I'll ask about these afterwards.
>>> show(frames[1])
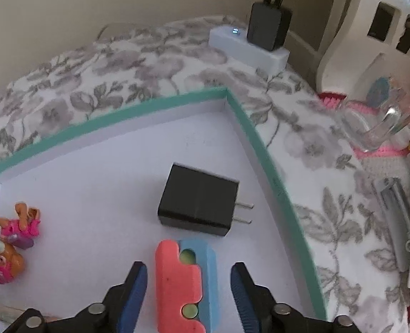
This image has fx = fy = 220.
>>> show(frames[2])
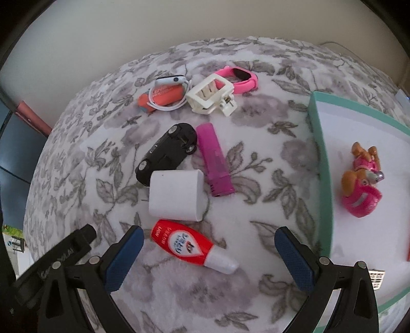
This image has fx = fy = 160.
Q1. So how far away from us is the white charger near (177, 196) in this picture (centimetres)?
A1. 12.2 centimetres.

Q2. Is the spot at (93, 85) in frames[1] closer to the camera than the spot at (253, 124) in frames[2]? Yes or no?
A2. No.

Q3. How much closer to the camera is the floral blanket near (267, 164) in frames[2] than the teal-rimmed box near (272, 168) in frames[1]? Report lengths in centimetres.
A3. 2.5 centimetres.

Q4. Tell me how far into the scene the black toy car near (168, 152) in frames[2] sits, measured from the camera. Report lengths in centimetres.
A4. 14.5 centimetres.

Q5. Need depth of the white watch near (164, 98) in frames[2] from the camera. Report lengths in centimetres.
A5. 19.2 centimetres.

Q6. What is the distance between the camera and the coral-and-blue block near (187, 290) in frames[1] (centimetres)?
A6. 12.4 centimetres.

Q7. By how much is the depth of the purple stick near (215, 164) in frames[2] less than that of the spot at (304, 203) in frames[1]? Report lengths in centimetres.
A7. 3.9 centimetres.

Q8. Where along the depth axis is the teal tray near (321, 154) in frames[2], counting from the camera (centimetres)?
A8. 11.2 centimetres.

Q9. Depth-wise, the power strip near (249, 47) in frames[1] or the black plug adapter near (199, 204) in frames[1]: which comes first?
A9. The black plug adapter.

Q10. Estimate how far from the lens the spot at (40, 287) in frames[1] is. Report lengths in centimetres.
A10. 13.1 centimetres.

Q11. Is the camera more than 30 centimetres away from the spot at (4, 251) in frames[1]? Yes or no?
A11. No.

